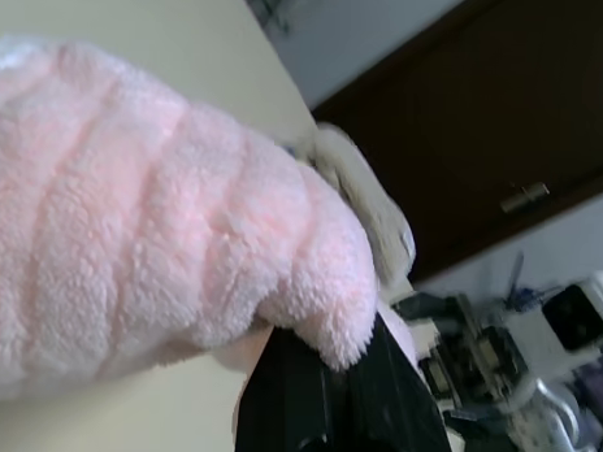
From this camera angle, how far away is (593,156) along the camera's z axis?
6.505 ft

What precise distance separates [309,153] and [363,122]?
5.640 ft

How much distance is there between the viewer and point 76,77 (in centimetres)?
12.4

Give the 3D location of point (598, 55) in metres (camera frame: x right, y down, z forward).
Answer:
(1.042, -0.599, 1.888)

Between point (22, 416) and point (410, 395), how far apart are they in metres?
0.179

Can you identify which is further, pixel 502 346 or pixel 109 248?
pixel 502 346

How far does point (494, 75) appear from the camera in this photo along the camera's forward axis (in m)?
2.006

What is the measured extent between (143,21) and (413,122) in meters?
1.746

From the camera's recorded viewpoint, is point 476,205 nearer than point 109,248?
No

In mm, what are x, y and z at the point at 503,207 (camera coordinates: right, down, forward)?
(814, -73, 2126)

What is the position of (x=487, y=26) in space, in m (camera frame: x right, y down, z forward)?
(0.687, -0.735, 1.972)

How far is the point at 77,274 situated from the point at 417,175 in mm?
2169

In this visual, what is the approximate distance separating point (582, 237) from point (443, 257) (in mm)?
535

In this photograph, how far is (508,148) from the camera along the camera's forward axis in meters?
2.060

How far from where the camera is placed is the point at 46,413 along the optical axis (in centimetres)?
20.5

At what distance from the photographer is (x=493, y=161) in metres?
2.091

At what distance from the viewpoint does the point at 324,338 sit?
91mm

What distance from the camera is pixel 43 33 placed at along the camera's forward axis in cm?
36.0

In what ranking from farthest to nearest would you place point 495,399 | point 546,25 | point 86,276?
point 546,25
point 495,399
point 86,276

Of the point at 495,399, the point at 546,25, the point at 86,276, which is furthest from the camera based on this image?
the point at 546,25

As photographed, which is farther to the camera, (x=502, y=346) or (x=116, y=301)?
(x=502, y=346)

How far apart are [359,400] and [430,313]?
33.9 cm

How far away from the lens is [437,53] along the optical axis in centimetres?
204.5
